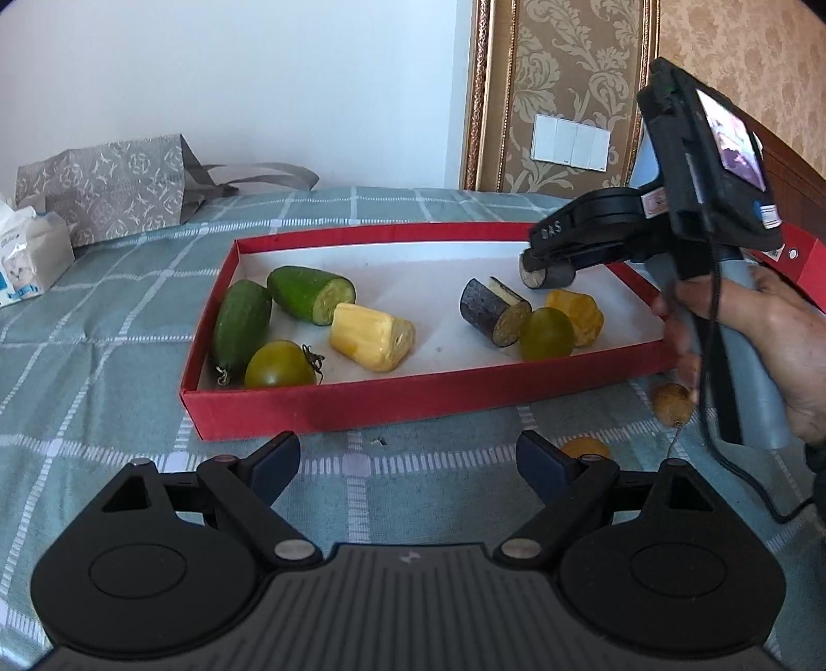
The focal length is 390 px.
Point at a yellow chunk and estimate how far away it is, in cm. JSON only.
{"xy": [373, 337], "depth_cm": 20.4}
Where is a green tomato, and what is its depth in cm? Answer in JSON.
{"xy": [279, 365], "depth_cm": 17.2}
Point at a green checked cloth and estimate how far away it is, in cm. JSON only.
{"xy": [104, 372], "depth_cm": 19.9}
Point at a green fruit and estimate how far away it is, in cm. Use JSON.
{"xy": [546, 333], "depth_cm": 21.2}
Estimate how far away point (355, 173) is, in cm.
69.9
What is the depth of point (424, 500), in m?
0.16
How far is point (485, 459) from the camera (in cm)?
17.6
